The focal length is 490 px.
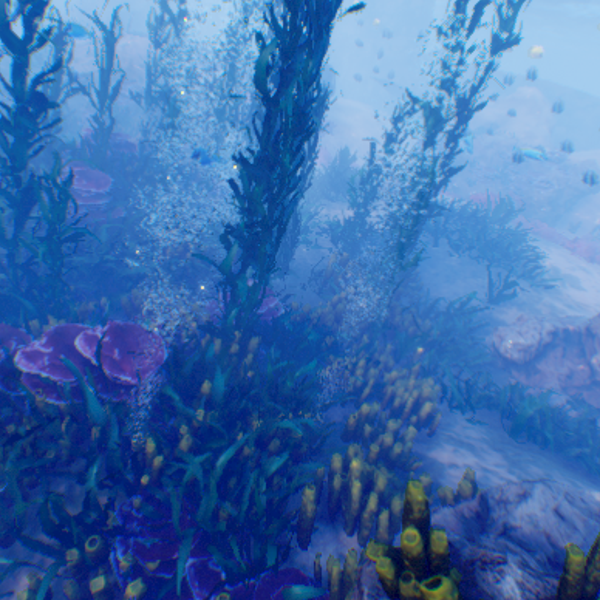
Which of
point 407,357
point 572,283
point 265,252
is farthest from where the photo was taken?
point 572,283

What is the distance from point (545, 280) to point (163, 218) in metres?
11.0

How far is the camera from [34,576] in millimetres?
5263

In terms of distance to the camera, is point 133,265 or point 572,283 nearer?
point 133,265

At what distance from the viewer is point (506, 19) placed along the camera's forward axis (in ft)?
30.7

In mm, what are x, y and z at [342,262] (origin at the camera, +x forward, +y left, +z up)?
(12027, -1039, 1010)

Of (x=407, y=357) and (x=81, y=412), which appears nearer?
(x=81, y=412)

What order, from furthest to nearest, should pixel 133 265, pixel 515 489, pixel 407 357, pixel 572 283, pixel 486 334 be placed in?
pixel 572 283
pixel 486 334
pixel 407 357
pixel 133 265
pixel 515 489

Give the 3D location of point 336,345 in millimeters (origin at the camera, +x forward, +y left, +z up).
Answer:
(9979, -721, -814)

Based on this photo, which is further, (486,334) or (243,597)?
(486,334)

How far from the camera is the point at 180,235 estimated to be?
438 inches

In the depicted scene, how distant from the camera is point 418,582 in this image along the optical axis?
3599 millimetres

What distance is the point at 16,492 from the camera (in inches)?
216

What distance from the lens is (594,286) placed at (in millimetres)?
16297

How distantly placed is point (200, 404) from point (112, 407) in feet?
3.83

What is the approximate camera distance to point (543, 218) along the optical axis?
71.6 feet

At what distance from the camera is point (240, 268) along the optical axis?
7.75 meters

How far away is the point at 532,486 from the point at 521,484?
0.39 feet

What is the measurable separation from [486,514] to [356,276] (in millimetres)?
6734

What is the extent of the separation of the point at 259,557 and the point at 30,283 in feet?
20.2

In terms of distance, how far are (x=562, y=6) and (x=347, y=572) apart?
157ft

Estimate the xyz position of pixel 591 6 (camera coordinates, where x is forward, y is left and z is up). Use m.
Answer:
(35.11, -22.37, 22.57)

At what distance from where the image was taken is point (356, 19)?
133ft
